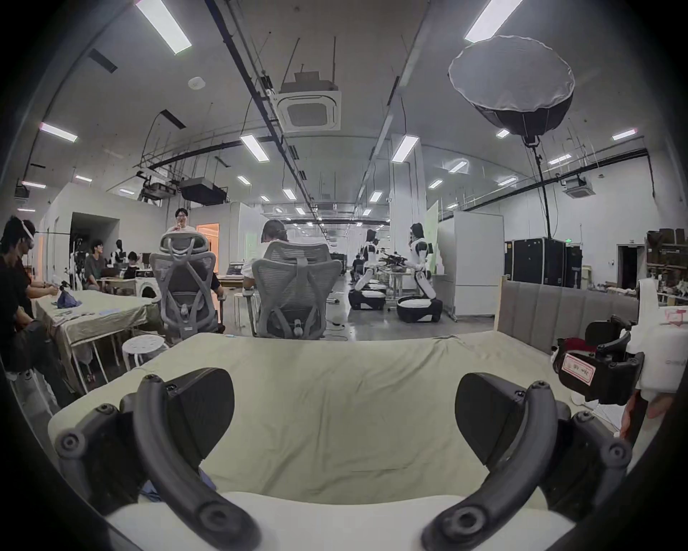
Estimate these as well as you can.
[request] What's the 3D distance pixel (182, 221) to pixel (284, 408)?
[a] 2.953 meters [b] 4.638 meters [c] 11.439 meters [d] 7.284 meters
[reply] [a] 2.953 meters
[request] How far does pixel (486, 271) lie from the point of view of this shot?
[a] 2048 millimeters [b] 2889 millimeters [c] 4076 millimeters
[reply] [b] 2889 millimeters
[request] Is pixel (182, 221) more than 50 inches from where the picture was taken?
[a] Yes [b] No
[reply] [a] Yes
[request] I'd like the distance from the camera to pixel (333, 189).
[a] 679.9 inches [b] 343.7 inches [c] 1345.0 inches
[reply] [b] 343.7 inches
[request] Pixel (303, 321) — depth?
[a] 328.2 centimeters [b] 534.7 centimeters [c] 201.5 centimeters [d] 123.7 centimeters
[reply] [d] 123.7 centimeters
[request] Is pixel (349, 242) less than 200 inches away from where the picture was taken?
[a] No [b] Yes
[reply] [a] No
